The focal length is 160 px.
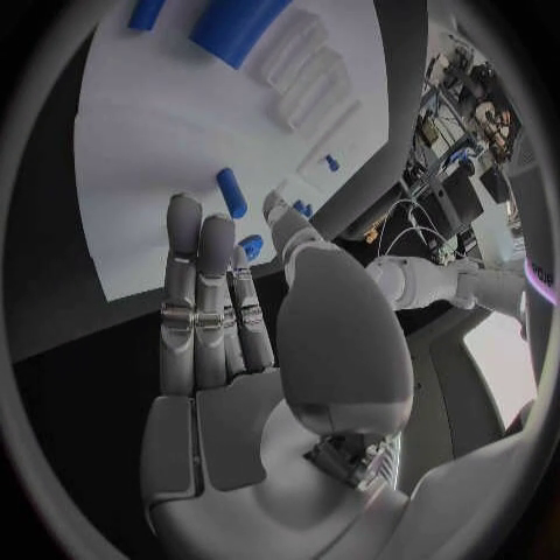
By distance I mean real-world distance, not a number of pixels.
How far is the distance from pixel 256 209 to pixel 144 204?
146 mm

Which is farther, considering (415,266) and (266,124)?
(415,266)

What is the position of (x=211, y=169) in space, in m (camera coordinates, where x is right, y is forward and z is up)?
(-0.060, 0.127, 0.083)

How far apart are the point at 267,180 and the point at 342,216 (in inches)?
15.88

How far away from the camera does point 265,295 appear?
97.8 centimetres

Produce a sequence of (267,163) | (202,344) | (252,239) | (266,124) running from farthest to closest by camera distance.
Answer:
(252,239) > (267,163) > (266,124) > (202,344)

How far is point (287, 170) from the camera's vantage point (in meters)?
0.184

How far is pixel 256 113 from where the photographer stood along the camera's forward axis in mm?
103

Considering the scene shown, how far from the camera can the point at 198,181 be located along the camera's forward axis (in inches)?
5.04

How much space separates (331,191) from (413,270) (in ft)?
0.820

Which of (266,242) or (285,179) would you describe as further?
(266,242)

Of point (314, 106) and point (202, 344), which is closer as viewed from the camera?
point (202, 344)

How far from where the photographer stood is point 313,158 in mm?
178

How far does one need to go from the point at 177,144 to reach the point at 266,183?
0.381ft

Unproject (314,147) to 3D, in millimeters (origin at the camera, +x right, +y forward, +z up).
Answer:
(49, 169, 134)

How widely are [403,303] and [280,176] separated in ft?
1.182

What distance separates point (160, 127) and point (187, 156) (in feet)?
0.105

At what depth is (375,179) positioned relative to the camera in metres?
0.359

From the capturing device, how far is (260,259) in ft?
1.307

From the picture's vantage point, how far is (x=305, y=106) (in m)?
0.115

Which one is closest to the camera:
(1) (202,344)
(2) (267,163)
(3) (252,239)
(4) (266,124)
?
(1) (202,344)

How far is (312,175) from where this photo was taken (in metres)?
0.212

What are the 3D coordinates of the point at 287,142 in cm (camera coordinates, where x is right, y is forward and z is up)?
(1.3, 14.6, 11.9)
